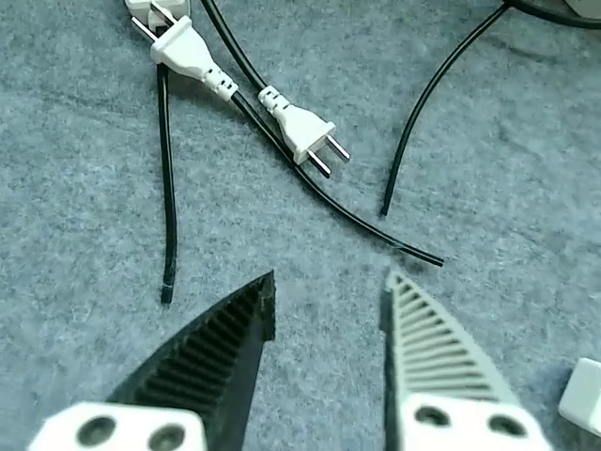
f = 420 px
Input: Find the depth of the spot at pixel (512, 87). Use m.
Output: 0.221 m, roughly.
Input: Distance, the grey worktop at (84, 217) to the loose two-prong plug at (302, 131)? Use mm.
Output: It's about 109 mm.
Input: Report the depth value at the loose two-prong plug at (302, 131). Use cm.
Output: It's about 19.7 cm away.
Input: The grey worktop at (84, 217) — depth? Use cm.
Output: 19.8 cm from the camera.
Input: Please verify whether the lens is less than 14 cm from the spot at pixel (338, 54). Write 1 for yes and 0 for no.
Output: 0
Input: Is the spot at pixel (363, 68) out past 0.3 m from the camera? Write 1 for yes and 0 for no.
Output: 0
